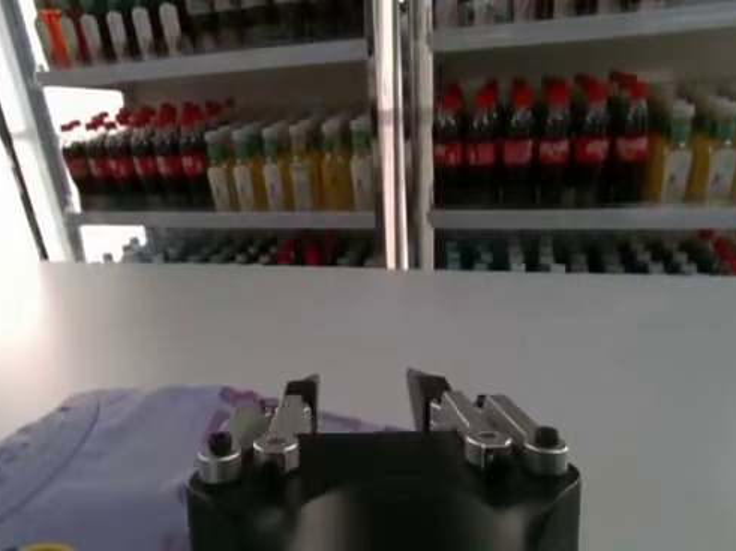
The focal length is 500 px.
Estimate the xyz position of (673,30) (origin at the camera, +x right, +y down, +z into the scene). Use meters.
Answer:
(0.539, -0.432, 0.890)

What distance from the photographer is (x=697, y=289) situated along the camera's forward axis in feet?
1.690

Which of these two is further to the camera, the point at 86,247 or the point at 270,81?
the point at 86,247

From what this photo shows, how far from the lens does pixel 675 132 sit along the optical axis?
942 mm

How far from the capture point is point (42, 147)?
2040 millimetres

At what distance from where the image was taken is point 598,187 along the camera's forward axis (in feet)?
3.376

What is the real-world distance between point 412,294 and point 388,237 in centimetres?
47.0

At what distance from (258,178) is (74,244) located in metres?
1.440

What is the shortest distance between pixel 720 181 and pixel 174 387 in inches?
40.14

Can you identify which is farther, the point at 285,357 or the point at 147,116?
the point at 147,116

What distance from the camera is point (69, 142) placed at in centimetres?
128.6

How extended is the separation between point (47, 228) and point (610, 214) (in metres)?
2.325

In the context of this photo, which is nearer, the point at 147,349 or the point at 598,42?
the point at 147,349

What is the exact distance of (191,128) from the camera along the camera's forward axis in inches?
46.87

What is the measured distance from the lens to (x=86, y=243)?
2.190 m

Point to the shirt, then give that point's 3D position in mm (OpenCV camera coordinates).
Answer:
(80, 464), at (-197, 130, 330)

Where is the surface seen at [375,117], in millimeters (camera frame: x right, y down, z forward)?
(13, -294, 932)

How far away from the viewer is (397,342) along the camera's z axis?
464 millimetres
